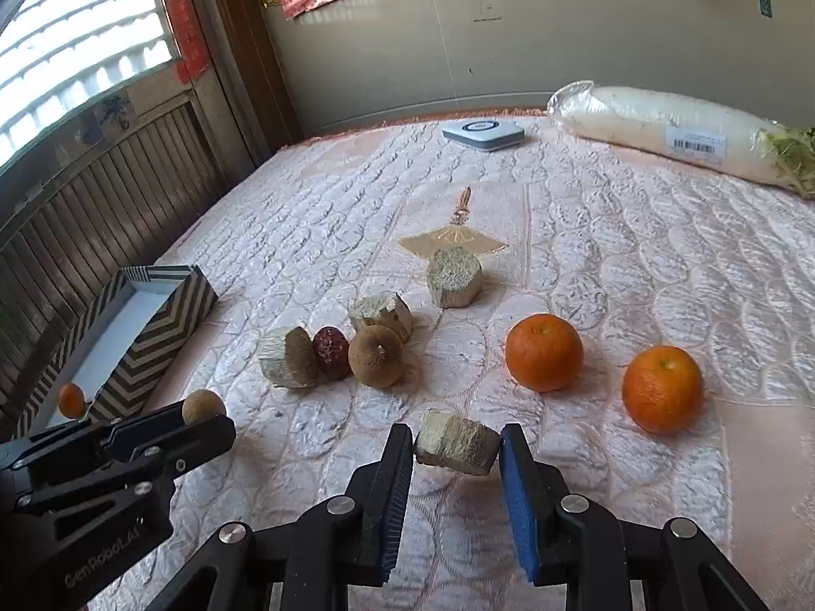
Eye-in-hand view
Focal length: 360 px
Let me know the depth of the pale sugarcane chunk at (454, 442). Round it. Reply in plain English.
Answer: Measured from the camera, the pale sugarcane chunk at (454, 442) is 11 cm away.
